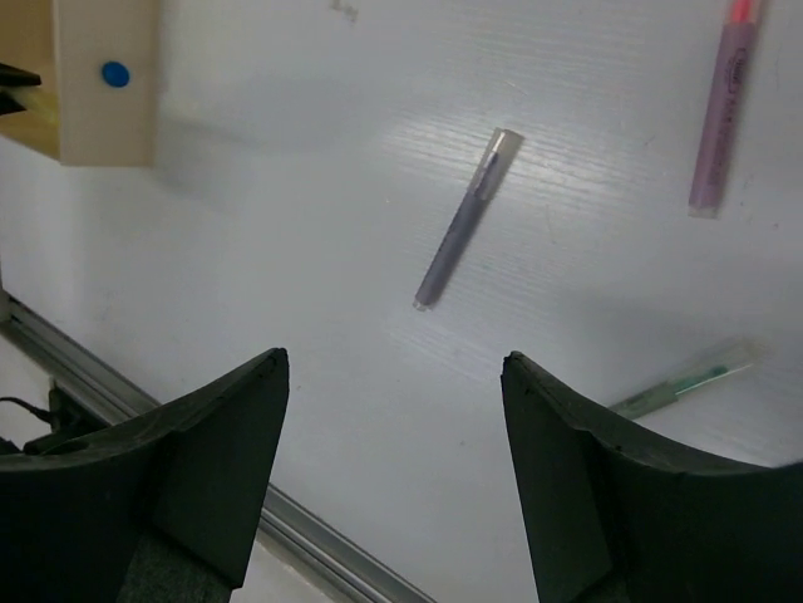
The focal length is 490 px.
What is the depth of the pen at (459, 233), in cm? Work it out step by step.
True span ≈ 11.9 cm
Opposite edges: (422, 309), (511, 131)
Span in the image = √((511 − 422)² + (309 − 131)²) = 199 px
Depth = focal length × true span ÷ span in the image = 490 × 11.9 ÷ 199 = 29.3 cm
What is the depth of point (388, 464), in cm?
36.3
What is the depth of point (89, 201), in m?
0.515
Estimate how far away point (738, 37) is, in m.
0.206
